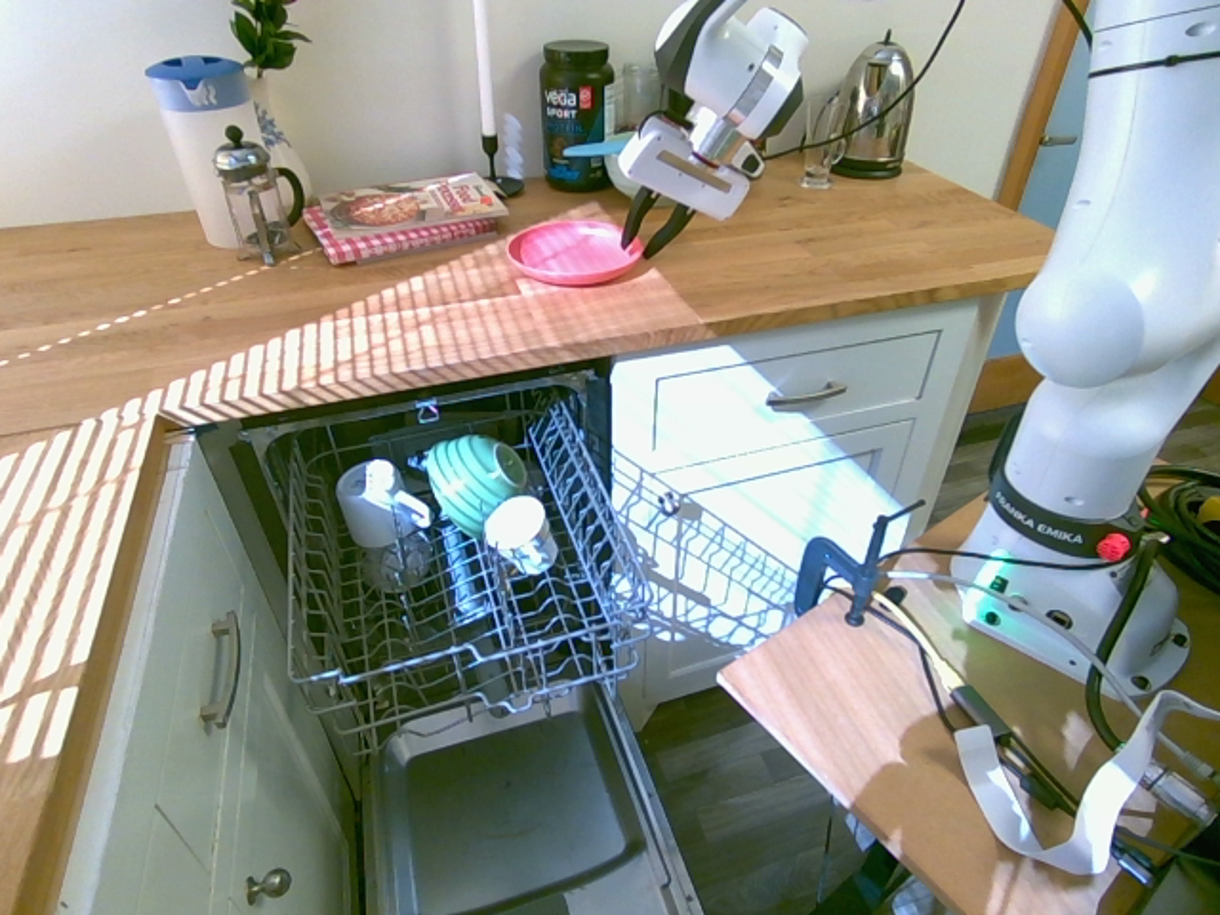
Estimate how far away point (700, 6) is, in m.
0.79
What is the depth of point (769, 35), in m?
0.89
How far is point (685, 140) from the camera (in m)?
0.97
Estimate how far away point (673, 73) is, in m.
0.85
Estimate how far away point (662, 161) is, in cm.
98.3
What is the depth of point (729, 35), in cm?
82.6
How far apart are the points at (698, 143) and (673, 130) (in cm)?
3.7
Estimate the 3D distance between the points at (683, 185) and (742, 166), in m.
0.08
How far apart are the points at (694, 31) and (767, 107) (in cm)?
11.6
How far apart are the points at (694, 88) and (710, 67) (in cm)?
3.0
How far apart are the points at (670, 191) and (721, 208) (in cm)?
9.4
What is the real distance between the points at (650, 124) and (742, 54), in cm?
15.7
